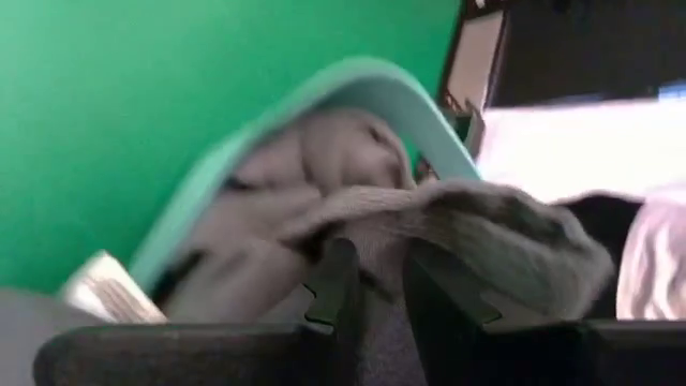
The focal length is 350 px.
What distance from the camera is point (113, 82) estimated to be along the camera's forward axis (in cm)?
16.8

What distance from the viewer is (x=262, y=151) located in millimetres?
160

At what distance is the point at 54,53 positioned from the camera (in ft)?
0.500

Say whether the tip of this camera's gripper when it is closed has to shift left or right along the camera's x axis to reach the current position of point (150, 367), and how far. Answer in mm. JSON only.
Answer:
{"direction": "left", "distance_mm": 31}

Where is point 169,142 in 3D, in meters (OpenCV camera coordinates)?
(-0.096, -0.029, 0.188)

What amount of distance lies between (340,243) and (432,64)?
1.028 feet

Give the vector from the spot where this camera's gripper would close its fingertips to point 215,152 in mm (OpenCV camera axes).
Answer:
(-85, -44, 90)

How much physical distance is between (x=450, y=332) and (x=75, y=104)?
0.608 ft

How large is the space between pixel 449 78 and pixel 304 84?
0.210 meters

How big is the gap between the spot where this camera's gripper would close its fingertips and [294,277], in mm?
37

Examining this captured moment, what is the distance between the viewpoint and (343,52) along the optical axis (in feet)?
0.893

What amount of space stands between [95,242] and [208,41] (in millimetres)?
124

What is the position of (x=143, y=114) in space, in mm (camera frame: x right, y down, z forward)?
(-105, -42, 178)

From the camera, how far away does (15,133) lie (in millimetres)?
145

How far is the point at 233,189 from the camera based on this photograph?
0.158 metres

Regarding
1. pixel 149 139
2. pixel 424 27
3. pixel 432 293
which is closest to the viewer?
pixel 432 293

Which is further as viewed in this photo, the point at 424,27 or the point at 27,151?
the point at 424,27

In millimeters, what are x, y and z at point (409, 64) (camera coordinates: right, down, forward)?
(61, -126, 332)

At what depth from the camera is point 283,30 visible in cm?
23.4

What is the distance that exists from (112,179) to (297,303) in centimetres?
15.3

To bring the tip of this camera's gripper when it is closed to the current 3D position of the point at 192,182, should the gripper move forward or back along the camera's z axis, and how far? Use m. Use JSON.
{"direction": "forward", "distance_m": 0.074}

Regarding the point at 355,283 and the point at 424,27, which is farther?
the point at 424,27

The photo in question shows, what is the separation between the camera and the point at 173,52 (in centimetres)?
18.6

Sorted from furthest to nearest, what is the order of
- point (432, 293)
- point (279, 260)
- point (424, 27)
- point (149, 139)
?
point (424, 27), point (149, 139), point (279, 260), point (432, 293)

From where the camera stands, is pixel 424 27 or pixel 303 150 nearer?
pixel 303 150

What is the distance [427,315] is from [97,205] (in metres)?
0.165

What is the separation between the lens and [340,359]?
0.063 meters
